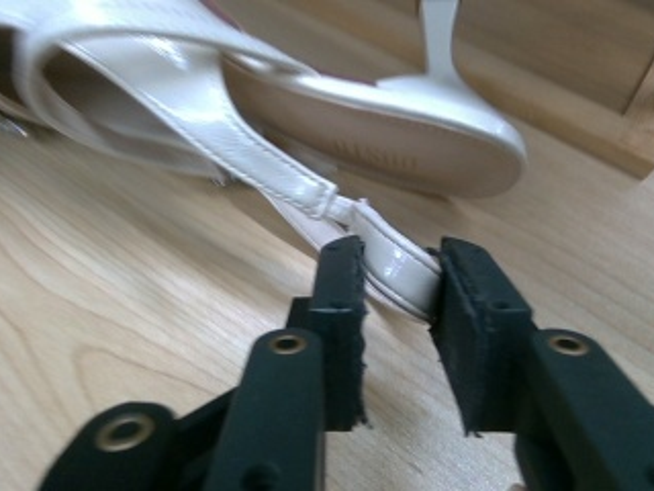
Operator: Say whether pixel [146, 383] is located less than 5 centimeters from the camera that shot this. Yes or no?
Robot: no
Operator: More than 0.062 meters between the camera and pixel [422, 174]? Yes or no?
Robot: yes
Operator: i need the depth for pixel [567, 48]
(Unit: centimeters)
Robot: 21.3 centimeters
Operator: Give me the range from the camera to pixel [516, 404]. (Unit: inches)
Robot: 2.9 inches
